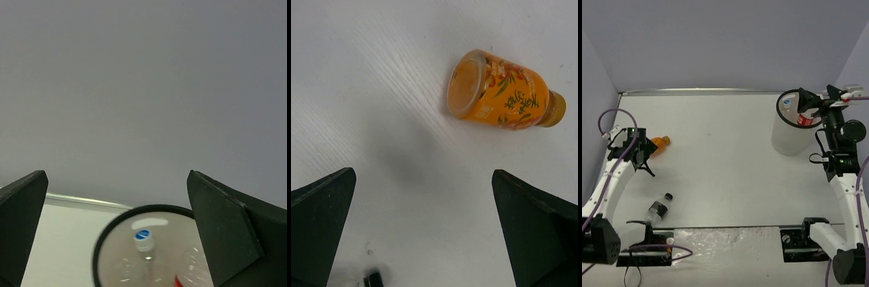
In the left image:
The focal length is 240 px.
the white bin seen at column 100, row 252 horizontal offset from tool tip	2.1 centimetres left
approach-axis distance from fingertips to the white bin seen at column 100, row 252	1.7 centimetres
